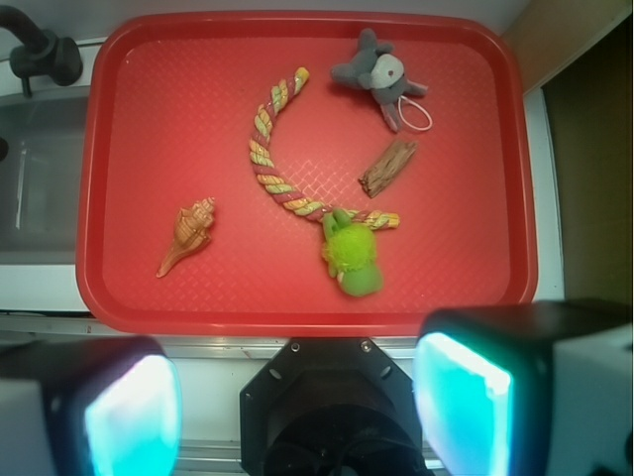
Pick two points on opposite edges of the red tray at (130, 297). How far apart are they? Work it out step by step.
Physical span ≈ 40.4 cm
Opposite edges: (82, 174), (529, 174)
Apparent span = 529 - 82 = 447 px
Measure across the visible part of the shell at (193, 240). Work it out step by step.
Physical span ≈ 2.6 cm
Opposite edges: (174, 234), (205, 245)
Apparent span = √((205 - 174)² + (245 - 234)²) = 33 px
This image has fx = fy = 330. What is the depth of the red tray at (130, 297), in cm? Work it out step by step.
Depth = focal length · physical span / apparent span = 330 · 40.4 / 447 = 29.8 cm
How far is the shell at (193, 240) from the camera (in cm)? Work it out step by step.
Depth = focal length · physical span / apparent span = 330 · 2.6 / 33 = 26.0 cm
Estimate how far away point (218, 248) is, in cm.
29.0
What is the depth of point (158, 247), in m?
0.29
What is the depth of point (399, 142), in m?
0.29
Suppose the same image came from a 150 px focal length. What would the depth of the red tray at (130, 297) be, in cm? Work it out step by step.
Depth = focal length · physical span / apparent span = 150 · 40.4 / 447 = 13.6 cm
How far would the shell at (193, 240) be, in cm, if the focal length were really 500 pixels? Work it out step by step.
Depth = focal length · physical span / apparent span = 500 · 2.6 / 33 = 39.4 cm
